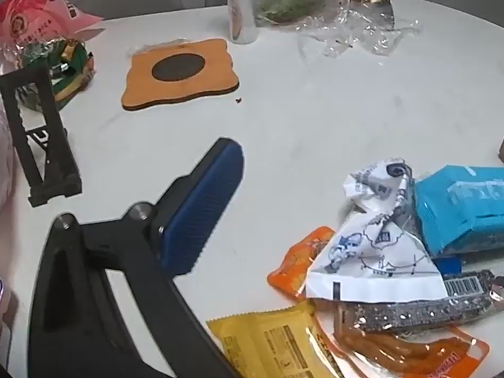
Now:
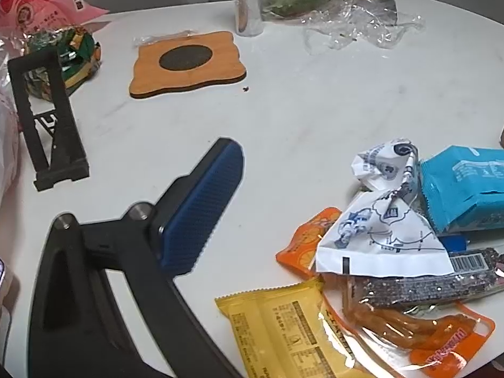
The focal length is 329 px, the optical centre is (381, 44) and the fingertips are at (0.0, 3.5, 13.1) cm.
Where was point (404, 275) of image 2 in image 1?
[396, 301]
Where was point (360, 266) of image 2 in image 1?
[350, 291]
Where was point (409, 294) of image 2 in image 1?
[401, 319]
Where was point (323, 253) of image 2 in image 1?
[313, 278]
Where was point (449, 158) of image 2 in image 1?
[444, 178]
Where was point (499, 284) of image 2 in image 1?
[494, 307]
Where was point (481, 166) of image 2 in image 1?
[478, 187]
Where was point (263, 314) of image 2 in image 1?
[255, 337]
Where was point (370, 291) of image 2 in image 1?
[361, 316]
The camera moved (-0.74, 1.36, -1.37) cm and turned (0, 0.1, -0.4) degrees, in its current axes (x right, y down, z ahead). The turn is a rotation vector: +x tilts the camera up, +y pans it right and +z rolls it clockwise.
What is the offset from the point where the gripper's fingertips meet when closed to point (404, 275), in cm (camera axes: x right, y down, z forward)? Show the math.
Same point in image 1: (396, 301)
Lens distortion: too large to triangulate
Depth: about 18.7 cm
Right of the camera: about 1.5 cm
Down from the camera: about 16.1 cm
Offset = (right, down, depth) - fingertips = (1.5, 16.1, 18.7) - (0.0, 3.5, 13.1) = (1.5, 12.6, 5.6) cm
Would the fingertips close on that exact spot? no
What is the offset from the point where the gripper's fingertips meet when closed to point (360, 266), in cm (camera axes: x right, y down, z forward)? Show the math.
Same point in image 1: (350, 291)
Lens distortion: too large to triangulate
Depth: about 18.9 cm
Right of the camera: about -1.5 cm
Down from the camera: about 15.3 cm
Offset = (right, down, depth) - fingertips = (-1.5, 15.3, 18.9) - (0.0, 3.5, 13.1) = (-1.5, 11.8, 5.8) cm
Would the fingertips close on that exact spot? no
